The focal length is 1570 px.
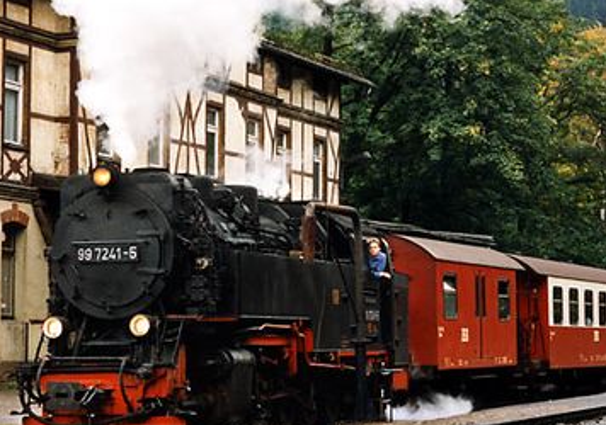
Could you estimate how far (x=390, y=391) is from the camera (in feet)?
71.1

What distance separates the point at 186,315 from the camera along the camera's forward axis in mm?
16816

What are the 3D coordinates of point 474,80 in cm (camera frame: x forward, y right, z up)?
(4158, 455, 351)

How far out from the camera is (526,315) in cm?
2863

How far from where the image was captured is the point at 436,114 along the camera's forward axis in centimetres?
4175

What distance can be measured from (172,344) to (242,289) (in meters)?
1.12

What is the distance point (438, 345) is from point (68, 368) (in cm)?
857

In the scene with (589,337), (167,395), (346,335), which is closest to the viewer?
(167,395)

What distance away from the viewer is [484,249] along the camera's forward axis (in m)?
28.1

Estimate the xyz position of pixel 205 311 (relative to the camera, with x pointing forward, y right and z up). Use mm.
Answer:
(16811, -1044, -1062)

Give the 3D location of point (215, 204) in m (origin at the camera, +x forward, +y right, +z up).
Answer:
(17.62, -0.98, 0.09)

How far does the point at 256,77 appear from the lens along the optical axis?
1474 inches

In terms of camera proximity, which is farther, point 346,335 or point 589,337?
point 589,337

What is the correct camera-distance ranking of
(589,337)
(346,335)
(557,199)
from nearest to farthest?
1. (346,335)
2. (589,337)
3. (557,199)

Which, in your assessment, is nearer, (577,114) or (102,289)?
(102,289)

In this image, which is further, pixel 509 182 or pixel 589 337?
pixel 509 182

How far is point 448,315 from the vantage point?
24273 mm

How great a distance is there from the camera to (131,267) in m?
16.9

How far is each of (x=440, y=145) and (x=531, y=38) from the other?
4.19 metres

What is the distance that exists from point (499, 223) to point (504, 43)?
5.79 m

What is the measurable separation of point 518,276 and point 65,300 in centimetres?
1287

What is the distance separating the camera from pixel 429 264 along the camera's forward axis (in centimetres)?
2381

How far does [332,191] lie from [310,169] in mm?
1443
